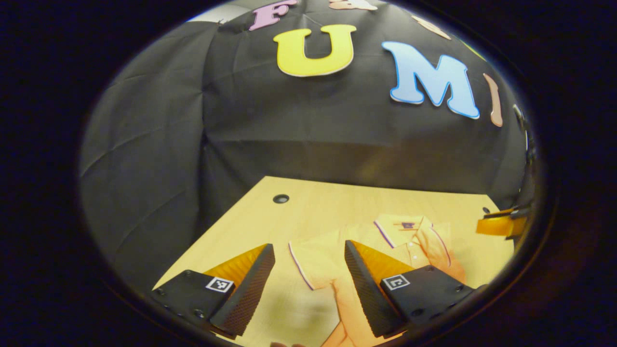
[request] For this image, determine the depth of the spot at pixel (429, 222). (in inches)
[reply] 13.8 inches from the camera.
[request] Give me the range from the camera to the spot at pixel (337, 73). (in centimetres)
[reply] About 45.1 centimetres from the camera.
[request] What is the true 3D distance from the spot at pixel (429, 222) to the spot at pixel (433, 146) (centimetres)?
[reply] Looks like 33.3 centimetres.
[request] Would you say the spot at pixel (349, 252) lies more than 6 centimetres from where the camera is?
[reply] yes
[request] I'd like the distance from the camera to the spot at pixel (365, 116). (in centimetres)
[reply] Depth: 48.9 centimetres.
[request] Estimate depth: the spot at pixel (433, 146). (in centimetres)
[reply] 44.9 centimetres.
